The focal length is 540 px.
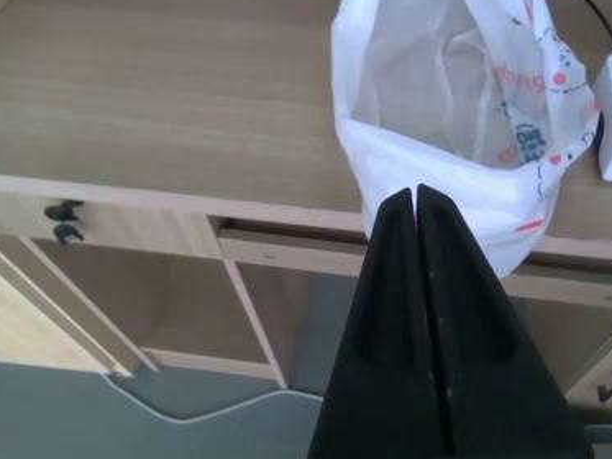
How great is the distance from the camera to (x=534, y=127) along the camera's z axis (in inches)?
20.20

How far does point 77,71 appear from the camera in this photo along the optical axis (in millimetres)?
611

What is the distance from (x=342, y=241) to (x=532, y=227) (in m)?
0.207

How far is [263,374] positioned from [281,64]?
69.3 cm

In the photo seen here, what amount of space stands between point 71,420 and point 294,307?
492 millimetres

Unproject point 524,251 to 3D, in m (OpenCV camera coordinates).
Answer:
(0.186, 0.019, 0.442)

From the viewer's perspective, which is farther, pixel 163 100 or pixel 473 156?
pixel 163 100

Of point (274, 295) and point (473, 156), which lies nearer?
point (473, 156)

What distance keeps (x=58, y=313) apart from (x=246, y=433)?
424mm

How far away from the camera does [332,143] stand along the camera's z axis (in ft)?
1.740

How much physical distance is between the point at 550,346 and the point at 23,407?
103.1cm

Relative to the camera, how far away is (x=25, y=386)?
45.46 inches

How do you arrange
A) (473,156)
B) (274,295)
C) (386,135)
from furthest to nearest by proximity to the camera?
(274,295), (473,156), (386,135)

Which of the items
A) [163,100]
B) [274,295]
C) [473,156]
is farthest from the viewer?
[274,295]

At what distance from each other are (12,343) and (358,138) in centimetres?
82.7

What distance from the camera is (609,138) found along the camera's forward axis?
18.29 inches

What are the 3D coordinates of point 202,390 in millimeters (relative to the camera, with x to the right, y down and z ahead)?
(-207, 328, 1117)

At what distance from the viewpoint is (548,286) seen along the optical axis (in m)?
0.542

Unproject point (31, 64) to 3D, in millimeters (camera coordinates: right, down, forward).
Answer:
(-299, -182, 620)

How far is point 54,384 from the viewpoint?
115.1cm

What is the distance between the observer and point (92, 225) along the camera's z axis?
602 millimetres

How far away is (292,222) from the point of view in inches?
19.84
